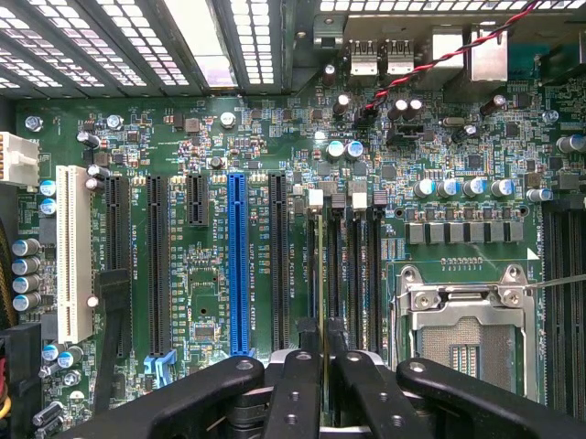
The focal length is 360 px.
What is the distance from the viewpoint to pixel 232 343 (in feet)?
0.59

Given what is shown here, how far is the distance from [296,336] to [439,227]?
0.305 feet

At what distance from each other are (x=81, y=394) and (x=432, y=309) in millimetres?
188

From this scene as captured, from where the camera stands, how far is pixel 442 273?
0.19 metres

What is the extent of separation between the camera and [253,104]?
0.19m

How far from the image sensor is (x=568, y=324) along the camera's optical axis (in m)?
0.19

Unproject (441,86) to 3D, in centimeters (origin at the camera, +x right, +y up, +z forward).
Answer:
(7.8, 7.2, 18.7)

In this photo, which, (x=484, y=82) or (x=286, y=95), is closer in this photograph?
(x=484, y=82)

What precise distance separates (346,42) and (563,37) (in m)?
0.10

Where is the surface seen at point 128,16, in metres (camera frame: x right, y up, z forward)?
(-0.054, 0.069, 0.118)

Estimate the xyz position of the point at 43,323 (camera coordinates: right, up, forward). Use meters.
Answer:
(-0.127, -0.051, 0.183)

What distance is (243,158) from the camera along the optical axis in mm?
189

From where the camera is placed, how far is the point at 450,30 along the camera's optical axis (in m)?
0.16

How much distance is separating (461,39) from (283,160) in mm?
100

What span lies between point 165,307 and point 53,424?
0.267 ft

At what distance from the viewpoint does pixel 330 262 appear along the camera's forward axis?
0.19 meters

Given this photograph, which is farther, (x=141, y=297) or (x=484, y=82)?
(x=141, y=297)

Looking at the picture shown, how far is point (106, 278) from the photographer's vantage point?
6.39 inches

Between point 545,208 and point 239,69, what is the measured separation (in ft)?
0.56

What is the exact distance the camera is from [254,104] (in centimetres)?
19.0

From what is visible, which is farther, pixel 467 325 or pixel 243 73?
pixel 467 325
